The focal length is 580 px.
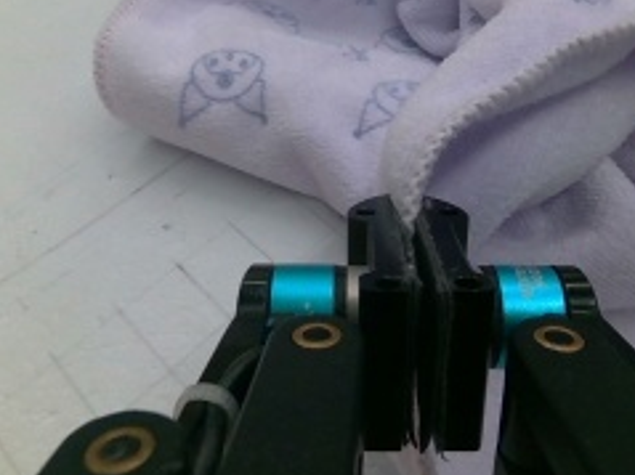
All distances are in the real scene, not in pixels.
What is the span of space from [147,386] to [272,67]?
0.311ft

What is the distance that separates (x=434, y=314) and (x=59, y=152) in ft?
0.53

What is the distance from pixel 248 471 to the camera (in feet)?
0.17

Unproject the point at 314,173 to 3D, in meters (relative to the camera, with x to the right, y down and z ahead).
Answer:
(-0.001, -0.018, 0.165)

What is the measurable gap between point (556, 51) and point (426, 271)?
5.8cm

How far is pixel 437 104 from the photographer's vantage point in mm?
113

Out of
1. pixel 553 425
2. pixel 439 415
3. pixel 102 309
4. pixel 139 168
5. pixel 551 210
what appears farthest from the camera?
pixel 139 168

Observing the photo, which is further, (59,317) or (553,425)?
(59,317)

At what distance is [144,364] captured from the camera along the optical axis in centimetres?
15.1

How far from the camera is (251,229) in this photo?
0.17 metres

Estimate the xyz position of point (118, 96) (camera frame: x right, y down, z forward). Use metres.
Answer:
(-0.062, -0.044, 0.180)

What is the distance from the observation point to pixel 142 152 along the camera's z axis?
194mm

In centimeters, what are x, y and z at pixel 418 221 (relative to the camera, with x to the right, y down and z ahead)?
(1.8, -0.3, 10.1)

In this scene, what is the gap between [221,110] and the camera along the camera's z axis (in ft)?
0.56

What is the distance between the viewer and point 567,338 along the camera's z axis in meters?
0.07

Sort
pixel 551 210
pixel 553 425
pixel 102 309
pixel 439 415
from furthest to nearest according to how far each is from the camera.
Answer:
pixel 102 309, pixel 551 210, pixel 439 415, pixel 553 425

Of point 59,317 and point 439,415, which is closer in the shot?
point 439,415

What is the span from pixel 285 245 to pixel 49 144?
0.09 meters

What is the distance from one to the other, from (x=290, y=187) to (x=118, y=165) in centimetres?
6.0

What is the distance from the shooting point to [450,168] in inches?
4.97

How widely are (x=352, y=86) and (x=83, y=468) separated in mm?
132

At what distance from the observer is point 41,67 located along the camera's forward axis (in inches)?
8.81

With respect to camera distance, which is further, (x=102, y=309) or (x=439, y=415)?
(x=102, y=309)
